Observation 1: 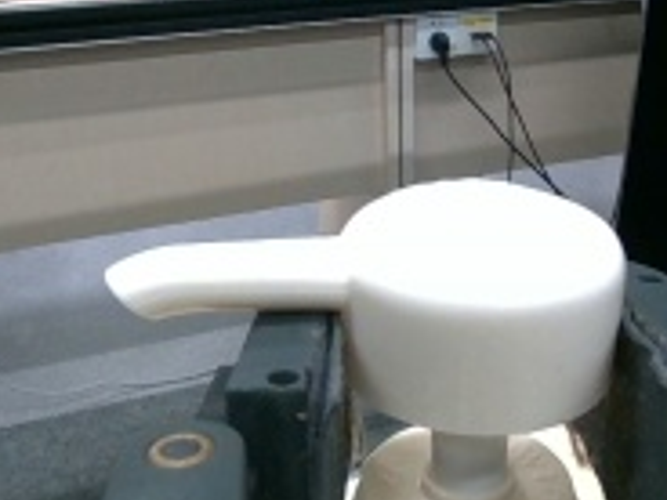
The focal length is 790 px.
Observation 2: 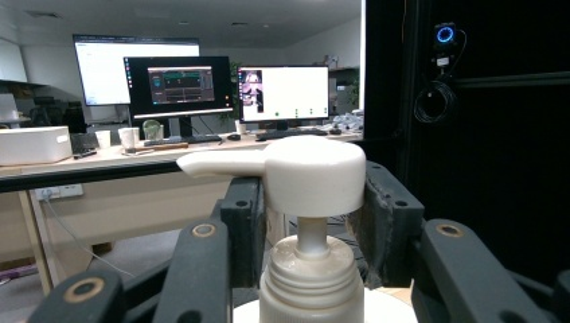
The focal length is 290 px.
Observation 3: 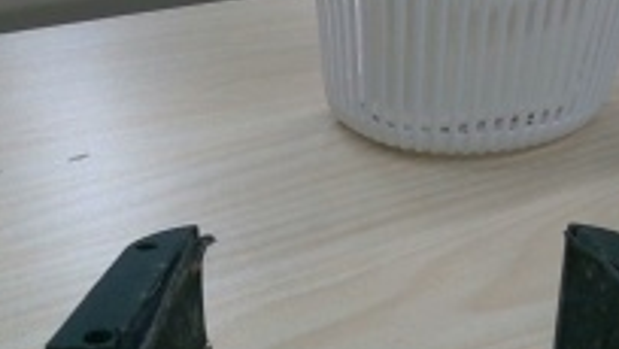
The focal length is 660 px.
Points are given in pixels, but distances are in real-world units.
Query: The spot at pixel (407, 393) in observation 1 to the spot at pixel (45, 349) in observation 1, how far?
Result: approx. 1.81 metres
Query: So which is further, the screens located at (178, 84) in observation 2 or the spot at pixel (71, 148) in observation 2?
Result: the screens located at (178, 84) in observation 2
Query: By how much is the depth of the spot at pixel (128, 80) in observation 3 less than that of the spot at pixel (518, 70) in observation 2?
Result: 0.62 metres
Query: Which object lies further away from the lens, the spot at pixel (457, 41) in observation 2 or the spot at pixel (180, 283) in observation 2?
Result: the spot at pixel (457, 41) in observation 2
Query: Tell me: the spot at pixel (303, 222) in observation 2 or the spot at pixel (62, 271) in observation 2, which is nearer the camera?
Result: the spot at pixel (303, 222) in observation 2
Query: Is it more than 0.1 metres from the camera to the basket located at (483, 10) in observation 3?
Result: yes
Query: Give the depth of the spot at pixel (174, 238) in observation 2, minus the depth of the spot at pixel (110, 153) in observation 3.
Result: 1.82 metres
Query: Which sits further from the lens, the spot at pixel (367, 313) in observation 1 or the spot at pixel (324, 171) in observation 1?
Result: the spot at pixel (324, 171) in observation 1
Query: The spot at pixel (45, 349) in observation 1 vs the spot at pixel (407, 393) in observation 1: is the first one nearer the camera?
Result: no
